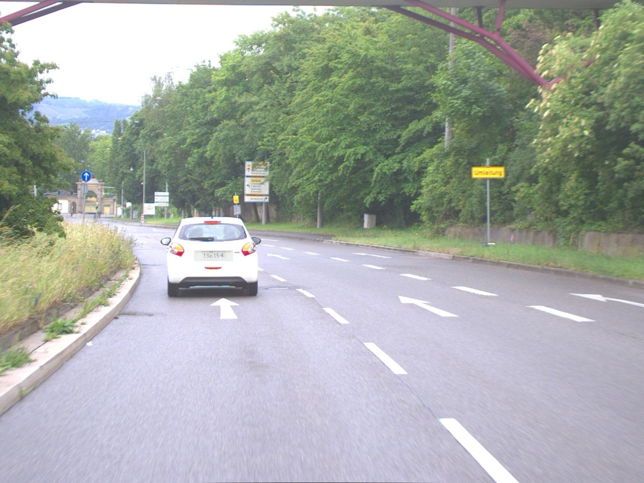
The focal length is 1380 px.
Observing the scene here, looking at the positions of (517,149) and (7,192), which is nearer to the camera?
(7,192)

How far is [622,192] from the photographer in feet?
118

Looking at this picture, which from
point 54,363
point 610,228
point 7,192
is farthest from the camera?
point 610,228

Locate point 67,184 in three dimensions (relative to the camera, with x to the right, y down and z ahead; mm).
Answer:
(-4482, -998, 24181)

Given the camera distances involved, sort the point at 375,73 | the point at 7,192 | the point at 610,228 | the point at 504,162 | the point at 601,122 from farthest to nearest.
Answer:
the point at 375,73
the point at 504,162
the point at 610,228
the point at 601,122
the point at 7,192

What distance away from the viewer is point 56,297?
17.0 m

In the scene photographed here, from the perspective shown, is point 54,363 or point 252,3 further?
point 252,3

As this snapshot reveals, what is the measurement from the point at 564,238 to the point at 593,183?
3.54 metres

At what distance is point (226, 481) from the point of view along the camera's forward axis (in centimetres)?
786

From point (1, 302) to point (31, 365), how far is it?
4.18 ft

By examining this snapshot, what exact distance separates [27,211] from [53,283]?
5.65 m

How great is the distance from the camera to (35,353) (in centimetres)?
1275

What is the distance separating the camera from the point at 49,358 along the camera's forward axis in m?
13.3

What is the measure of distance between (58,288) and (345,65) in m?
60.4

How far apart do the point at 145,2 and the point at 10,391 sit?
33.9m

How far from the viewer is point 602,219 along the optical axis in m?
37.8

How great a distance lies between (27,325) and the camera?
1490 cm

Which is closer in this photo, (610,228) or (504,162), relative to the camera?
(610,228)

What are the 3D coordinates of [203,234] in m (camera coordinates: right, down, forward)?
(-2.12, -0.12, 24.53)

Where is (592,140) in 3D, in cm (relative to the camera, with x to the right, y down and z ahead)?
(606, -225, 3096)

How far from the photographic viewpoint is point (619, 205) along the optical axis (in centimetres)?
3699

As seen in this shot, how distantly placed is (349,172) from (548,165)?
31.2 meters

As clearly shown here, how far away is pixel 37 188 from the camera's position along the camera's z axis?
23.2 meters
